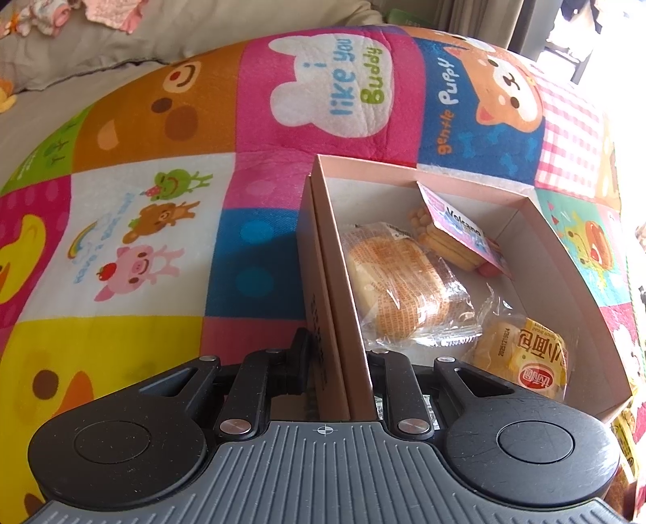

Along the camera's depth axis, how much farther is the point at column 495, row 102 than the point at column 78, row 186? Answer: 4.8cm
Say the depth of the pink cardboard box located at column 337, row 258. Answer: 12.8cm
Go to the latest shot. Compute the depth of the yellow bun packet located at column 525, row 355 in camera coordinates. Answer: 14.0cm
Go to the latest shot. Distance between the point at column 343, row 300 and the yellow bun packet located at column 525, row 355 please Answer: 11.6cm
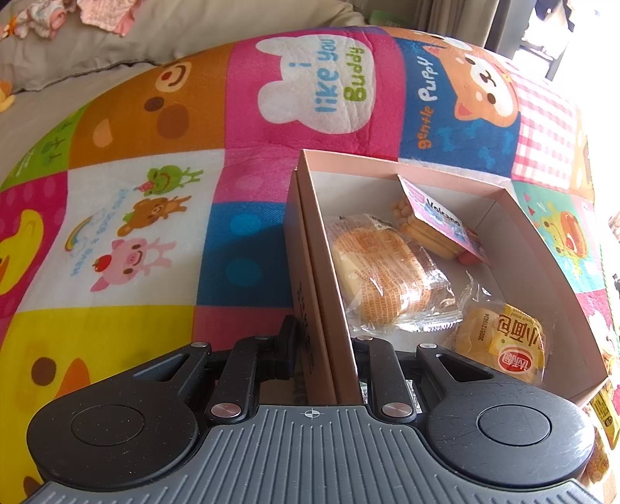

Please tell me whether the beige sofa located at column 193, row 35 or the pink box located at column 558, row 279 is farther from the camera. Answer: the beige sofa
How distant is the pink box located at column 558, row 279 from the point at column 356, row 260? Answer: 15.4cm
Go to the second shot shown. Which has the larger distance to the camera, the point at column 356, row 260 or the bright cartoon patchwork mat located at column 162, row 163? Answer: the bright cartoon patchwork mat located at column 162, row 163
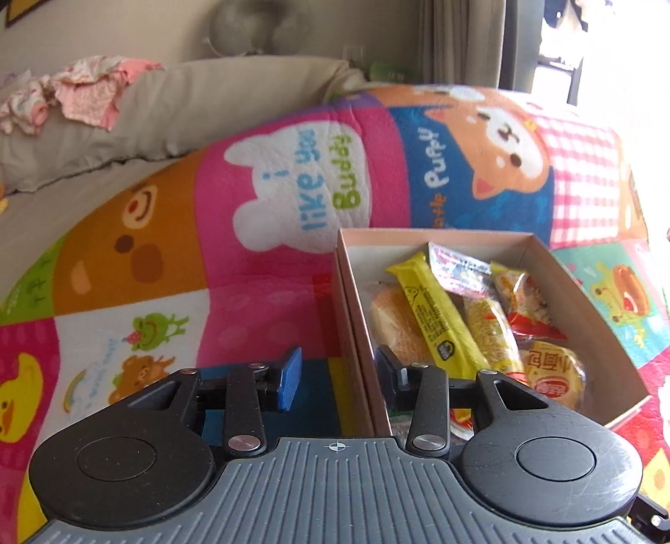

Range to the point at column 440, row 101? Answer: 31.3cm
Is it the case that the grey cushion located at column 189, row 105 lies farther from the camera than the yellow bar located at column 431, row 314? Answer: yes
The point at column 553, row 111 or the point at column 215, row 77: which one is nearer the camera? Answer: the point at column 553, row 111
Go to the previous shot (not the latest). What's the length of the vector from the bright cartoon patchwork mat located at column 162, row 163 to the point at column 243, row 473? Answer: 30.2cm
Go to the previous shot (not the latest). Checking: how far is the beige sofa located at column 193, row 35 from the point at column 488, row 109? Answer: 81.6cm
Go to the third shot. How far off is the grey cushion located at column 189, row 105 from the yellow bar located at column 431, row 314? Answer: 83.6cm
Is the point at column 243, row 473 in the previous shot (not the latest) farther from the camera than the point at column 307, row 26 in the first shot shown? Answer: no
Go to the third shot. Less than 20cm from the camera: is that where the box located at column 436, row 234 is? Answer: no
